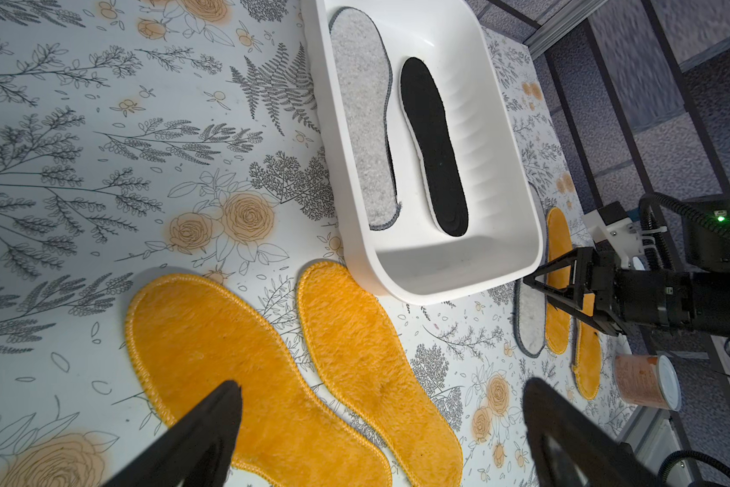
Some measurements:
If the two objects were slid sideways until they lined up along the camera's line of sight, which would block the other from view, the orange insole seen at 355,348 or the black insole seen at 424,107?
(A) the black insole (B) the orange insole
(B)
Which wording, closer to or farther from, turns 'the orange insole seen at 355,348 is ___ the lens than the black insole seen at 424,107' into a correct statement?
(A) closer to (B) farther from
(A)
